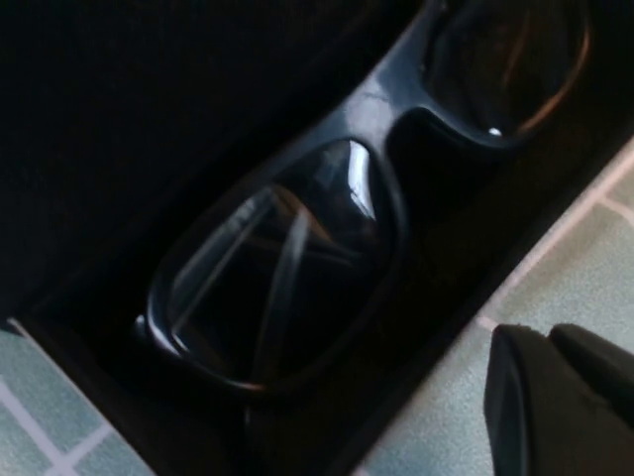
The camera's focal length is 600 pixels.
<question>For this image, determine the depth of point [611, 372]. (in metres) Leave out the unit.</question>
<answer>0.091</answer>
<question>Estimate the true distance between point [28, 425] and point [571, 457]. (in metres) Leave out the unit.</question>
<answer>0.114</answer>
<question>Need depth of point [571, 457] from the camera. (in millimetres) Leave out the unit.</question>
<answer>66</answer>
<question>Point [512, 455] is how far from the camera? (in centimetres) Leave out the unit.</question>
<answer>6.8</answer>
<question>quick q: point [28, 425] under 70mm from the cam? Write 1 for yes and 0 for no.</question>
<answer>0</answer>
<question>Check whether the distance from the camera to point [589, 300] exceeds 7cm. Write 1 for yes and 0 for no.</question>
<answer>1</answer>
